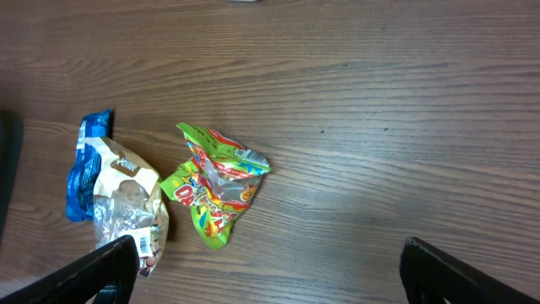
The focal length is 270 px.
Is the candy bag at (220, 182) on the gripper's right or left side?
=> Left
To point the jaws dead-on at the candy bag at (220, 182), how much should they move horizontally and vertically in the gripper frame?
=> 2.4 in to the left, 4.2 in down
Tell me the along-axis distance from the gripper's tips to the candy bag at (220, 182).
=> About 8.8 in
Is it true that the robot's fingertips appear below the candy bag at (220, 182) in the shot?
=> Yes
